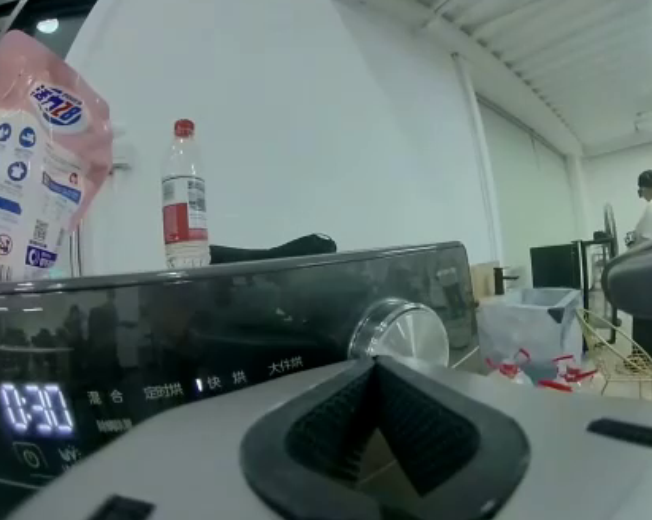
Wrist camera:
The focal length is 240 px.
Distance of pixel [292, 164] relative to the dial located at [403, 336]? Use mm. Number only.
874
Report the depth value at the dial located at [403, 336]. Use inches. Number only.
5.1
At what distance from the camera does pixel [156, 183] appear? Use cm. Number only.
71.4
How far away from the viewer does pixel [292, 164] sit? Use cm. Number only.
88.2
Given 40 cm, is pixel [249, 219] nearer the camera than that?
No
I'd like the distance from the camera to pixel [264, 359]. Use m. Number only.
0.100
